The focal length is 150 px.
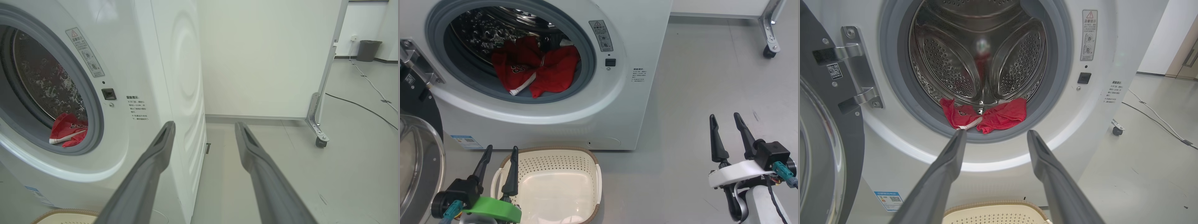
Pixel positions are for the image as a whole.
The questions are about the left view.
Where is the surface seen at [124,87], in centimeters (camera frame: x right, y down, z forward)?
(-11.7, -5.8, 24.3)

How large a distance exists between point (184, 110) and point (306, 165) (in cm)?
64.2

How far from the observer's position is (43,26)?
0.234m

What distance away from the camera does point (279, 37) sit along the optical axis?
2.305ft

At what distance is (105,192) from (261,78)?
0.837 m

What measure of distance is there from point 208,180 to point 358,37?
11.729ft

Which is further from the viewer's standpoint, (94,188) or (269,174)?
(94,188)

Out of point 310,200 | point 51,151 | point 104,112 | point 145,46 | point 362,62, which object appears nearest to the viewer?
point 145,46

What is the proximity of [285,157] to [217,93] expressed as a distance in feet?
1.618

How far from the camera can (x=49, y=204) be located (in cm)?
56.2

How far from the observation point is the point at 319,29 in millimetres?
656

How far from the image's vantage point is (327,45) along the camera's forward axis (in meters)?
0.680

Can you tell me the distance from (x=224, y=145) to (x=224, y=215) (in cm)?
38.7

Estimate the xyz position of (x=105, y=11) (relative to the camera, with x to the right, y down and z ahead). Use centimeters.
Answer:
(-12.0, -14.8, 19.4)

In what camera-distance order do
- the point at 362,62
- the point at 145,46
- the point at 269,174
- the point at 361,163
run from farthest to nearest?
the point at 362,62
the point at 361,163
the point at 145,46
the point at 269,174

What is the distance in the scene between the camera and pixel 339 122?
3.081ft

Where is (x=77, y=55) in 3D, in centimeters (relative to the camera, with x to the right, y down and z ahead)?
(-20.3, -11.4, 25.0)

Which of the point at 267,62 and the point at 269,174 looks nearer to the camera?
the point at 269,174

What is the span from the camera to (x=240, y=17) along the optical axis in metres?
0.693

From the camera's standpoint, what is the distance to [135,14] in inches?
7.57

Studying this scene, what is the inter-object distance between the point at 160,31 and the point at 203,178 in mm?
587

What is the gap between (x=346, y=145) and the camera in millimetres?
761

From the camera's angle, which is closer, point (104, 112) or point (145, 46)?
point (145, 46)
